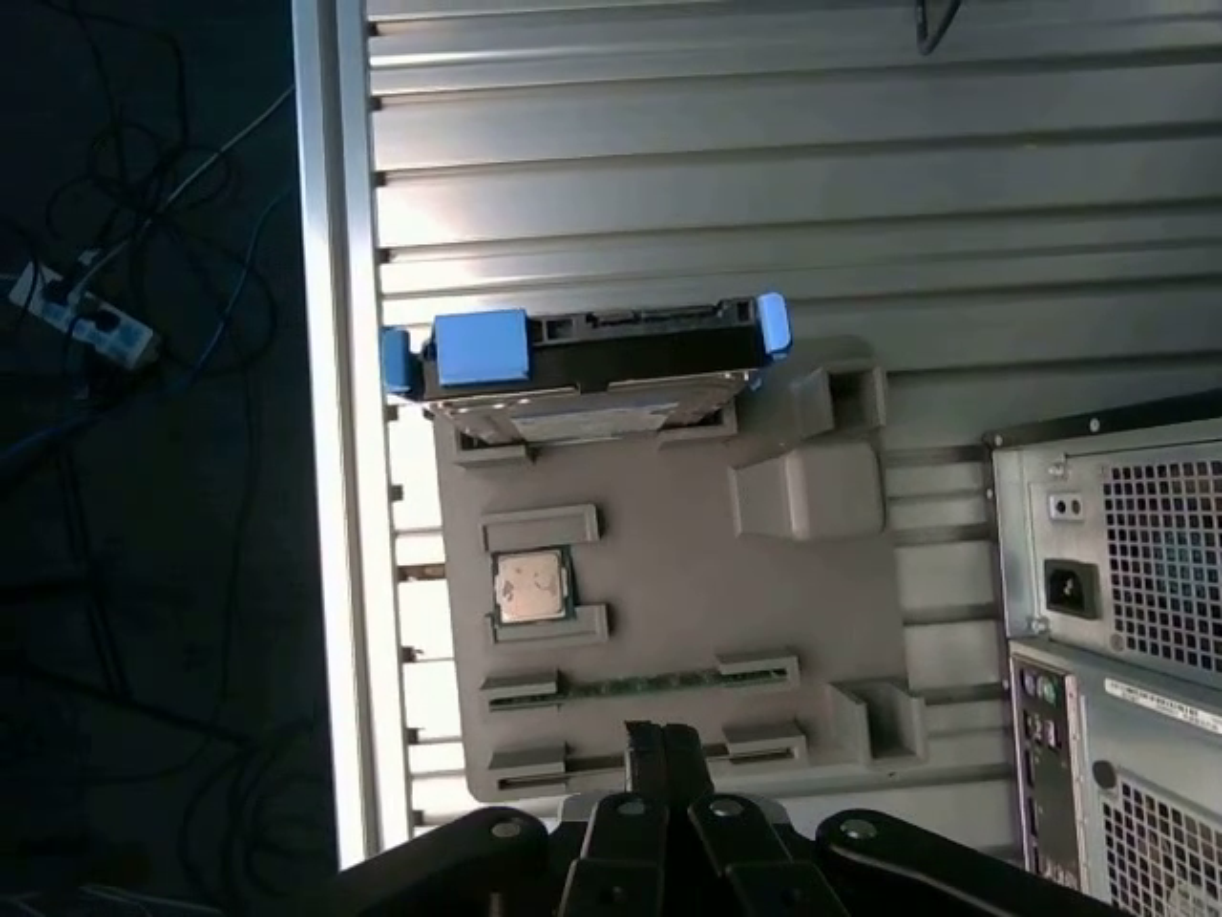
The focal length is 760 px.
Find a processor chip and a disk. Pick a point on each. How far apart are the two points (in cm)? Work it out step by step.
Processor chip: pixel (533, 587), depth ≈ 35.5 cm
Disk: pixel (573, 354), depth ≈ 22.1 cm
Difference in the image plane ≈ 9.3 cm
Depth difference = 35.5 - 22.1 = 13.4 cm
Total distance = sqrt(difference in the image plane^2 + depth difference^2) = sqrt(9.3^2 + 13.4^2) = 16.3 cm
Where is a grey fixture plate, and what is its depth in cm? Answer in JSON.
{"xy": [652, 633], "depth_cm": 36.4}
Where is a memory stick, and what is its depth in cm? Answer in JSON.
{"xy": [638, 681], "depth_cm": 36.0}
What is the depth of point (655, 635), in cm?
36.4
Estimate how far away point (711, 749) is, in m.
0.359
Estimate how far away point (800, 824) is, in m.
0.368
